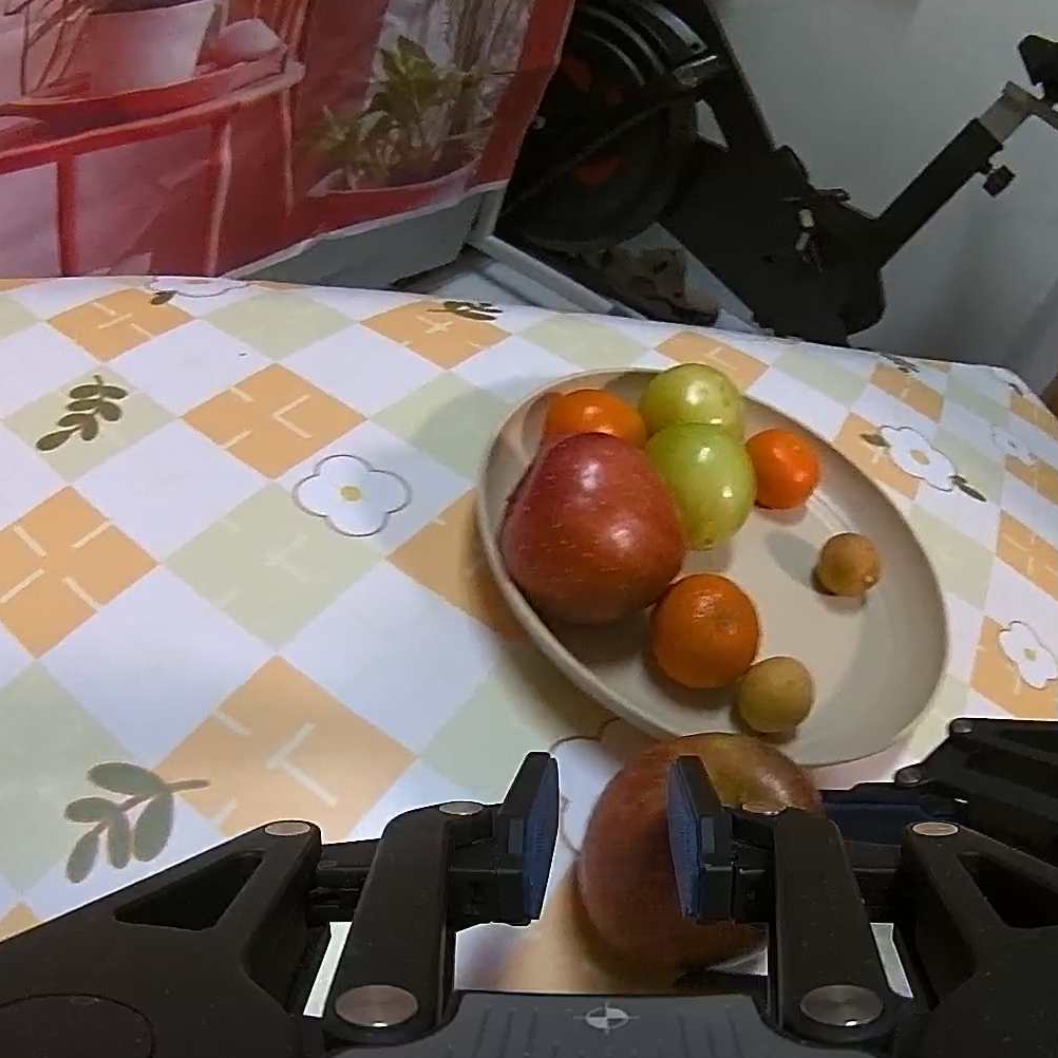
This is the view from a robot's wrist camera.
> The green fruit at column 703, row 466 would fall on which page of a book spread, right or left, if the image is printed as-is? Answer in JSON.
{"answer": "right"}
> After spinning the image half a turn, is the green fruit at column 703, row 466 on the right-hand side? Answer in JSON.
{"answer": "no"}
